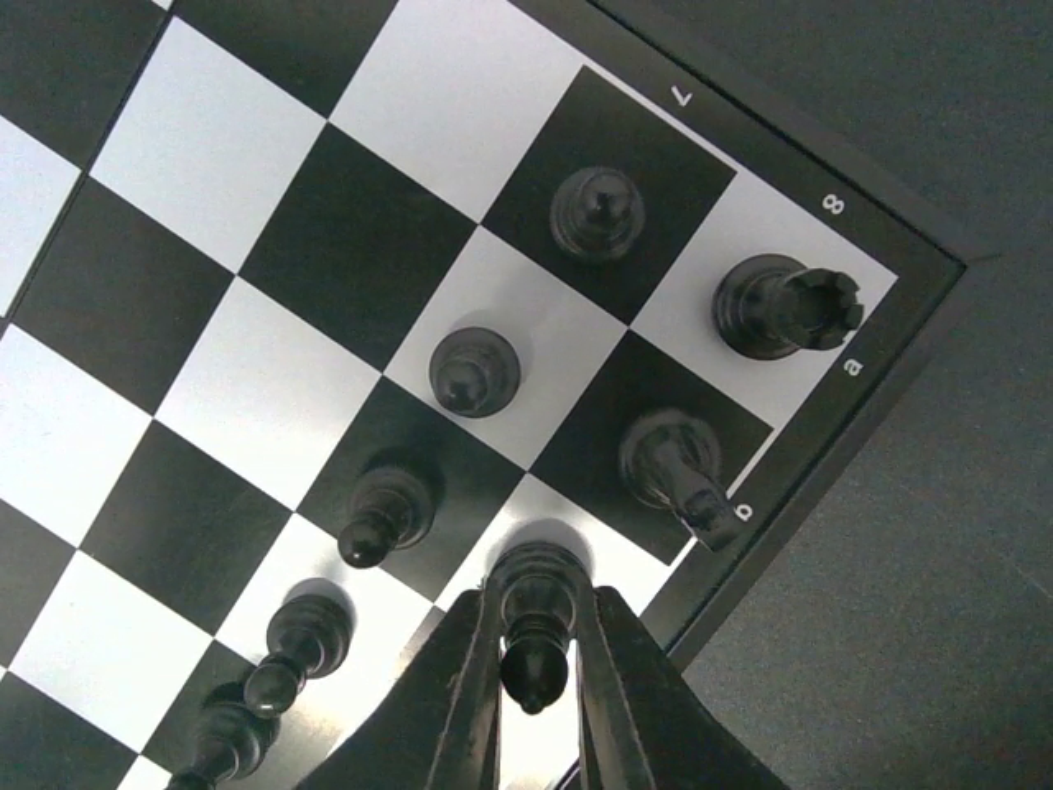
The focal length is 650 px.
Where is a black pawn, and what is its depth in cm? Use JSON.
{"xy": [598, 206], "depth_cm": 8.8}
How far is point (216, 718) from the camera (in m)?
0.122
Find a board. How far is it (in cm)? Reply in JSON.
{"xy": [260, 198], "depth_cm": 11.3}
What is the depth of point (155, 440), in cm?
12.0
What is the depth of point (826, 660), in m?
0.136
